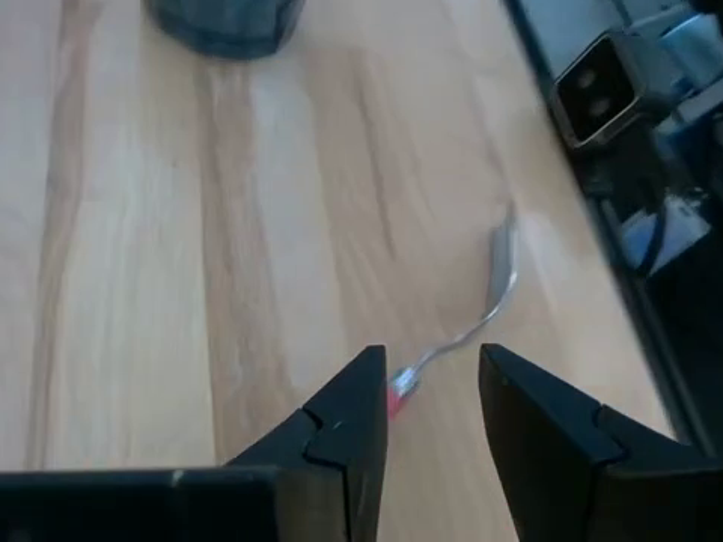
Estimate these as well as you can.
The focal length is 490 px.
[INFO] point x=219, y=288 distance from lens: 17 cm
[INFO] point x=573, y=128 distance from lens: 24 cm
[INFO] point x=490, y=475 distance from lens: 18 cm
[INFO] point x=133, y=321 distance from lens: 16 cm
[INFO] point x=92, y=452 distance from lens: 14 cm
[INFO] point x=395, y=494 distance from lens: 16 cm
